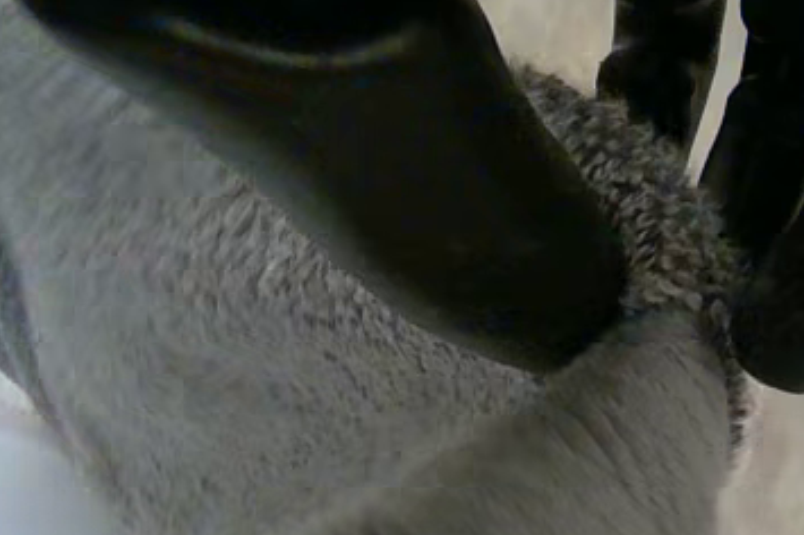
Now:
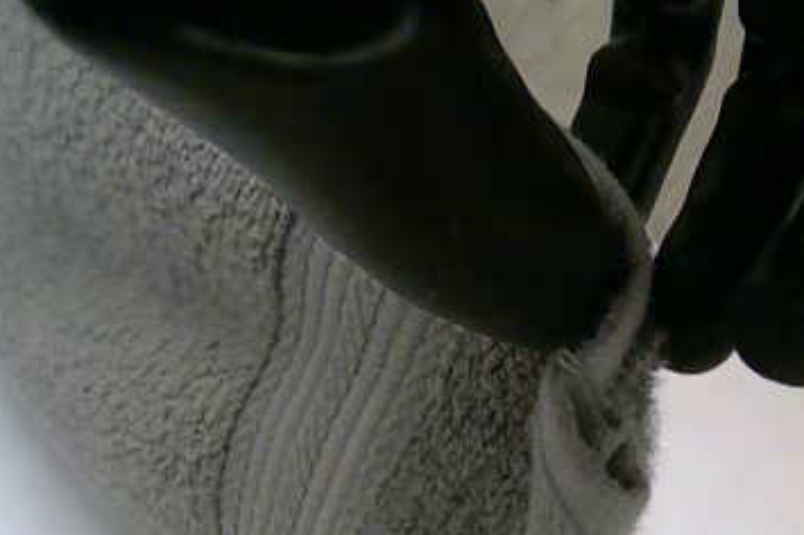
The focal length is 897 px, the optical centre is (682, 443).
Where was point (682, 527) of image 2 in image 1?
out of view
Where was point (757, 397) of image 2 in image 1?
out of view
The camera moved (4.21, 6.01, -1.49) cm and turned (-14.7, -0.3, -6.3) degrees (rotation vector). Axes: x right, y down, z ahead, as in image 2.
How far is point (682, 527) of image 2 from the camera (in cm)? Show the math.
Match in image 1: out of view, so can't triangulate
Depth ≈ 54.8 cm
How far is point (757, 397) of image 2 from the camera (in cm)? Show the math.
Match in image 1: out of view, so can't triangulate
Depth ≈ 70.7 cm
